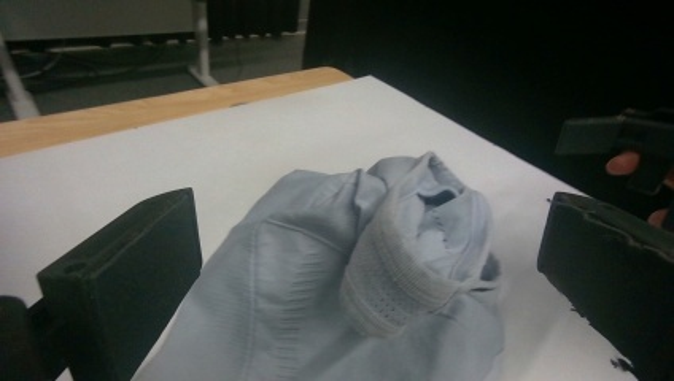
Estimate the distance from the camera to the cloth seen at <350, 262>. 0.168 metres
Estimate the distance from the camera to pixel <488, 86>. 0.774 metres
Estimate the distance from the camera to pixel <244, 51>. 2.175 metres
